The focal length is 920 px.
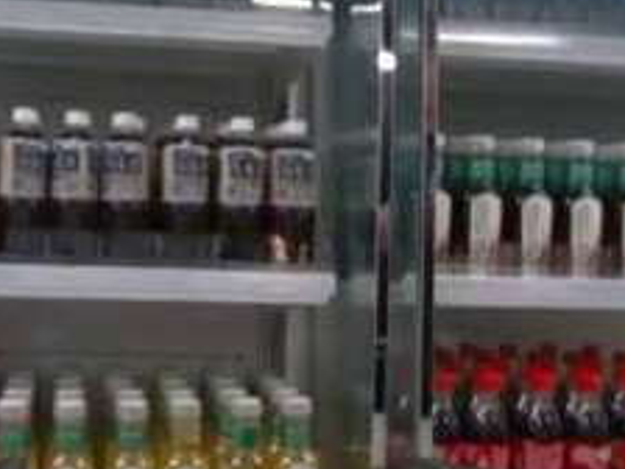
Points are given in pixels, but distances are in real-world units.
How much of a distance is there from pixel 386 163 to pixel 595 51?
1.388ft

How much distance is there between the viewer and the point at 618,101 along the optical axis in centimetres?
164.7

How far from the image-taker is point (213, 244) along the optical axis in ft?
3.975

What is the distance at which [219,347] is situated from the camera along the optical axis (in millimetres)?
1465

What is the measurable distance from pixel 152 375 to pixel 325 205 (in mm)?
353

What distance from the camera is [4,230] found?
1.135 m

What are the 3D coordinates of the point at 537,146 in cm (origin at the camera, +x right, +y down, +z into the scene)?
(30.6, -12.3, 135.8)

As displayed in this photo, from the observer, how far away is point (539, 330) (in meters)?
1.620

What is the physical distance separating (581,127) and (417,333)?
749 mm

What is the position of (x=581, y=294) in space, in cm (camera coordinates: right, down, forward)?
(35.0, 8.0, 129.6)

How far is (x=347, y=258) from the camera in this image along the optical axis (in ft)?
3.869

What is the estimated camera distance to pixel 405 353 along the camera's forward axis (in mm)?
1097

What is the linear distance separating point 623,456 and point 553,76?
564 millimetres

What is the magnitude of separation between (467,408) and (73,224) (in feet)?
1.879

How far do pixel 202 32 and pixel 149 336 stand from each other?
491mm

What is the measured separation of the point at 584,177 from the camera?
136.1 cm

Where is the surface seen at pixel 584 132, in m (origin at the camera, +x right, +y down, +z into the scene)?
(0.461, -0.176, 1.696)

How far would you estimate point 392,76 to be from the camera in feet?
3.685
